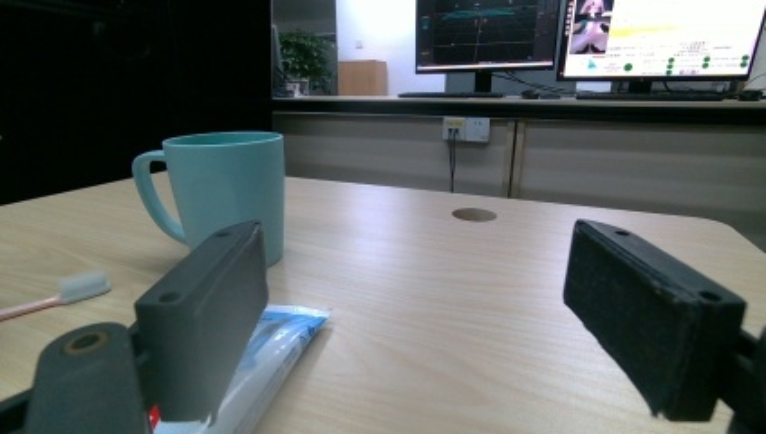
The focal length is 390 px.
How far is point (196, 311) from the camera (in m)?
0.063
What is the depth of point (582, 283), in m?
0.092
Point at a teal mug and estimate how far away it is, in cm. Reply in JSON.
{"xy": [224, 165], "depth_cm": 26.5}
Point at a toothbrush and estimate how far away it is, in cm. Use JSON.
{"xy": [84, 284], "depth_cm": 27.8}
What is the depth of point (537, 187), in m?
1.439
